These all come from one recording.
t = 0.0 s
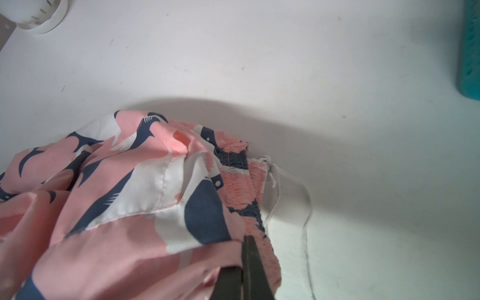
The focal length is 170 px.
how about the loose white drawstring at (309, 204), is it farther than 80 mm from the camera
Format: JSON {"result": true}
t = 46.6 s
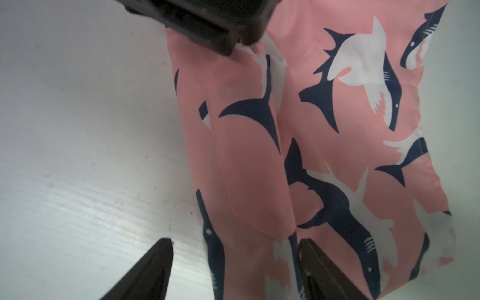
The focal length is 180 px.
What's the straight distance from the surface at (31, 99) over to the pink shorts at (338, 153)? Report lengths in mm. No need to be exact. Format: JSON {"result_mm": 250}
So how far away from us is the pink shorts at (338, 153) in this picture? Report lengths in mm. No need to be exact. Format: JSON {"result_mm": 185}
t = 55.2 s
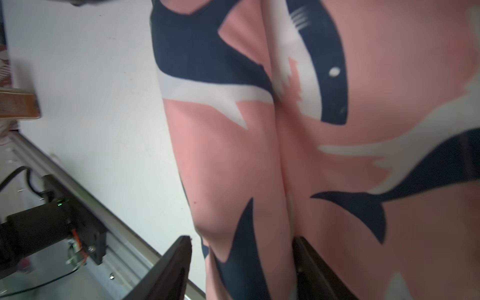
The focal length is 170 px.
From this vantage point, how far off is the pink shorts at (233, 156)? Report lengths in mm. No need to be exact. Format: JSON {"result_mm": 76}
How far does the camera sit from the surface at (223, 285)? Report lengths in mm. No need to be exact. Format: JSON {"result_mm": 77}
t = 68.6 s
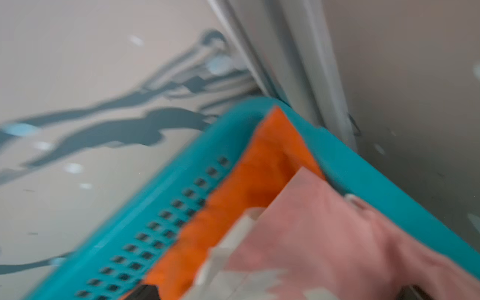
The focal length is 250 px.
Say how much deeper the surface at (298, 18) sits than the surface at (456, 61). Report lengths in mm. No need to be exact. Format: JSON {"result_mm": 49}
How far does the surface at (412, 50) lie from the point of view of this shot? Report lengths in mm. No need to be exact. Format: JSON {"result_mm": 97}
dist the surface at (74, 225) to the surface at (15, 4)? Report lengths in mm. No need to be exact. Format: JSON {"result_mm": 139}
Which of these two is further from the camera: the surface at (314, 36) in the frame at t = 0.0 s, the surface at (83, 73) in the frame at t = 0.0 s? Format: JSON {"result": "surface at (83, 73) in the frame at t = 0.0 s"}
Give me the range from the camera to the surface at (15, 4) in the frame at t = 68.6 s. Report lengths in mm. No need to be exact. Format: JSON {"result_mm": 140}
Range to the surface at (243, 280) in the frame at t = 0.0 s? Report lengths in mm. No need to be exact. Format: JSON {"result_mm": 67}
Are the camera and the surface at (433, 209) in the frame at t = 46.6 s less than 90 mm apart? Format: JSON {"result": false}
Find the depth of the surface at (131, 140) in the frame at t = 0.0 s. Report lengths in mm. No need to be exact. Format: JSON {"result_mm": 183}
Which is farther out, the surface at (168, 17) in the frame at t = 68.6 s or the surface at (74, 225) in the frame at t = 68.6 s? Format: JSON {"result": "surface at (74, 225) in the frame at t = 68.6 s"}
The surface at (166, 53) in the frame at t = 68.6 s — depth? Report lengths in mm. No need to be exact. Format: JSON {"result_mm": 180}
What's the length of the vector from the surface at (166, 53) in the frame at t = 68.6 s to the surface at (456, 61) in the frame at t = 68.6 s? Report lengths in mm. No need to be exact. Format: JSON {"result_mm": 163}
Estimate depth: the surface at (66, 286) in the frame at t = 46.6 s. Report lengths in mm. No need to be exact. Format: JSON {"result_mm": 119}
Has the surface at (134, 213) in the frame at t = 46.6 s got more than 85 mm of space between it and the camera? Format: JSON {"result": true}
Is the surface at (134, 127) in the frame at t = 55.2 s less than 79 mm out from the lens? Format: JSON {"result": false}
